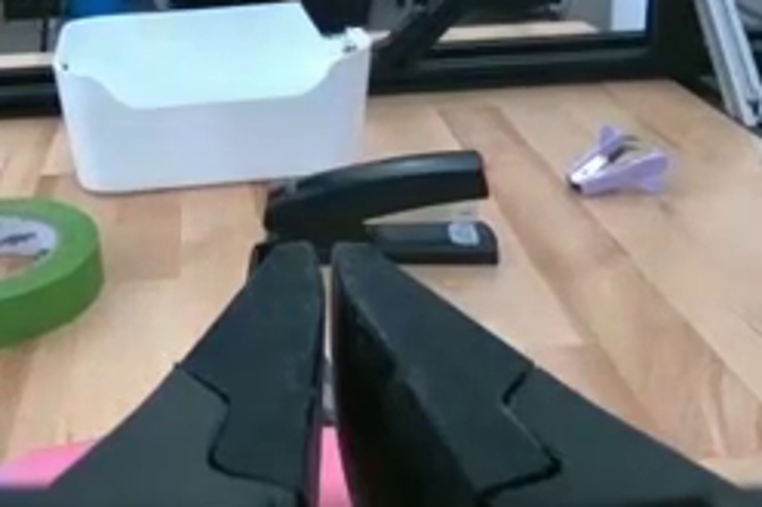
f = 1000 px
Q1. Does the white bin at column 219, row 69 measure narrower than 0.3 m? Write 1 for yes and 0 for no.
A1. 1

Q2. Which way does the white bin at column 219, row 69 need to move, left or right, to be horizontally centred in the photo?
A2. right

